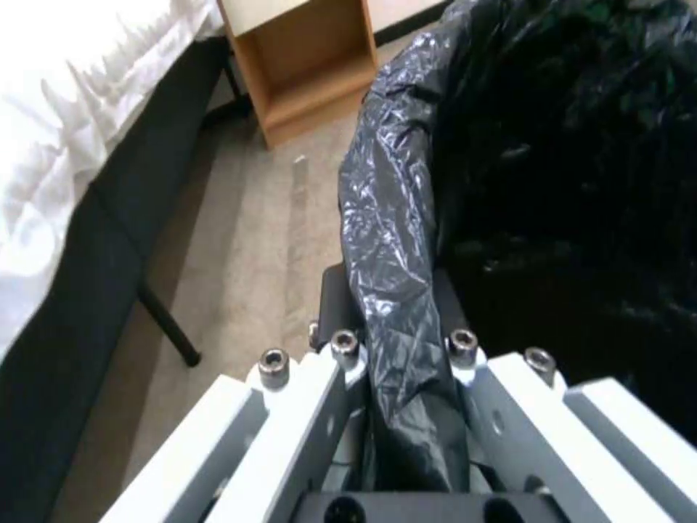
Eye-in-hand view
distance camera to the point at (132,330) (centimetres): 82.8
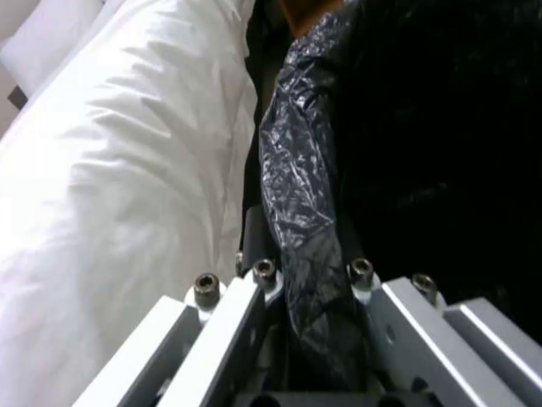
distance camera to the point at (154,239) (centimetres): 27.8
